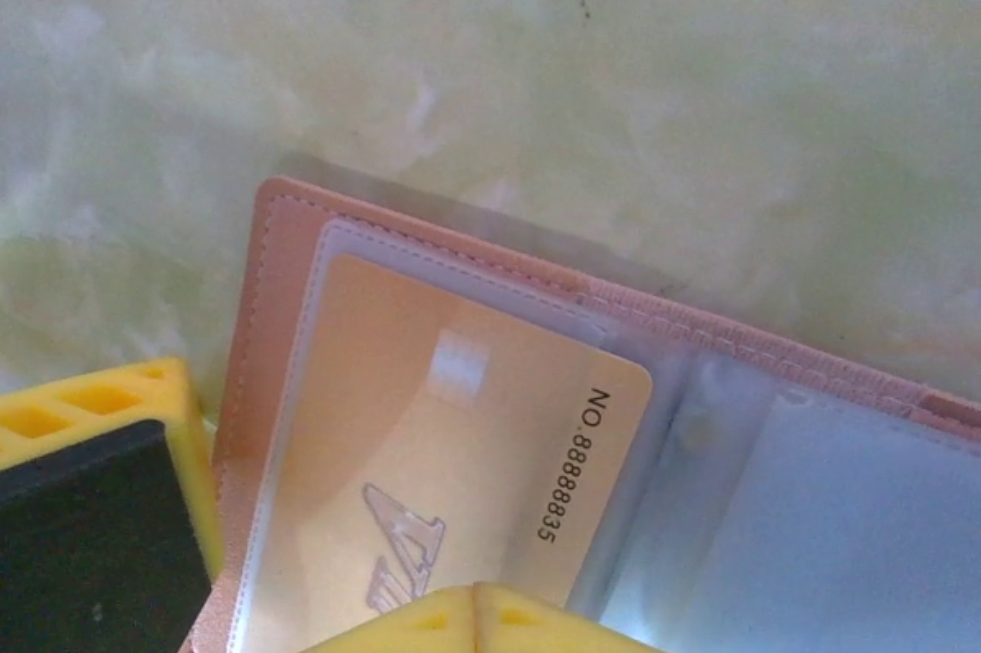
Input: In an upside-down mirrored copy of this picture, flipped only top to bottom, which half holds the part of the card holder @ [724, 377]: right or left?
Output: right
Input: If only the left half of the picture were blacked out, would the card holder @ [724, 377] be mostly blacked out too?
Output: no
